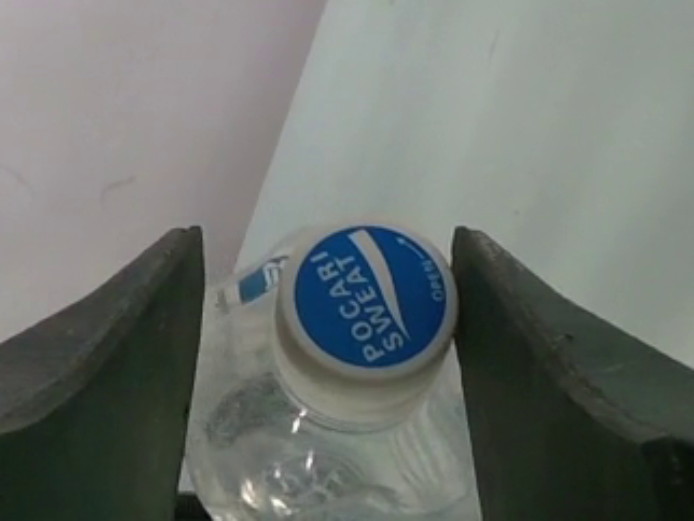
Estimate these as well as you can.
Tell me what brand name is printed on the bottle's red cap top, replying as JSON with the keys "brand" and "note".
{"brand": "Pocari Sweat", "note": "The top of the cap is blue, not red."}
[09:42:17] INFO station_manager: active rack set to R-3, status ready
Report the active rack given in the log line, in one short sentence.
The active rack is R-3.
If I wanted my jaws lined up with the cap at (367, 302), how far would I slide sideways? Measure in centimetres. Positive means right.
+0.7
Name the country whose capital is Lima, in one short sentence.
Lima is the capital of Peru.
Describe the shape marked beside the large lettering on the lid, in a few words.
A curved, tapering white swoosh
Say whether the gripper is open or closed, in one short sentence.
The gripper's jaws are open, with a clear bottle between them.
depth from camera for the cap at (367, 302)
Measure in centimetres.
13.7
